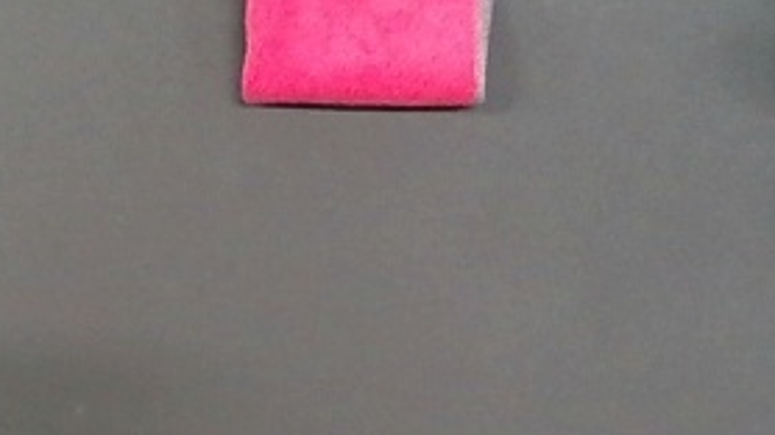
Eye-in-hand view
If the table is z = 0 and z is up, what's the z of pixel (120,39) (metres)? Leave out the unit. 0.000
